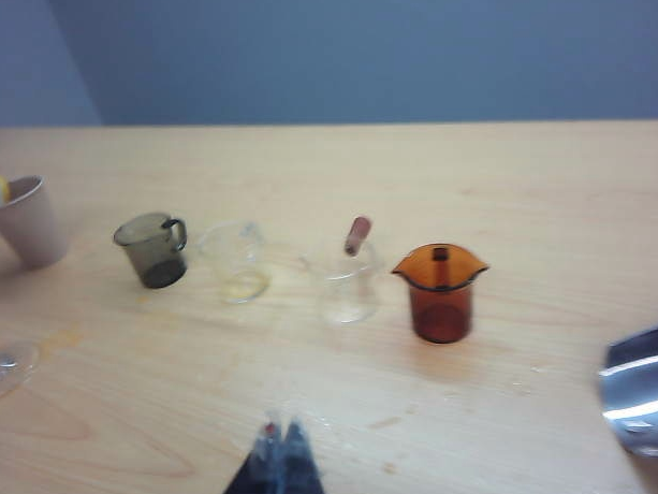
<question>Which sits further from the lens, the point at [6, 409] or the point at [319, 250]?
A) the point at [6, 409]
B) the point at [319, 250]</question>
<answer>B) the point at [319, 250]</answer>
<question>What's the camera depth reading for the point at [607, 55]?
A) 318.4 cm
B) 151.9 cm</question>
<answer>B) 151.9 cm</answer>
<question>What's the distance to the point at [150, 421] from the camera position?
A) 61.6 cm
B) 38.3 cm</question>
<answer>B) 38.3 cm</answer>
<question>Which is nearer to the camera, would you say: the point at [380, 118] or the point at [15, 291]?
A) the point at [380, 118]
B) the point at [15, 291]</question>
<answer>B) the point at [15, 291]</answer>
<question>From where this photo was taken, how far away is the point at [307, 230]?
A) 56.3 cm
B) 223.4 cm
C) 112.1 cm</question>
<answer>A) 56.3 cm</answer>
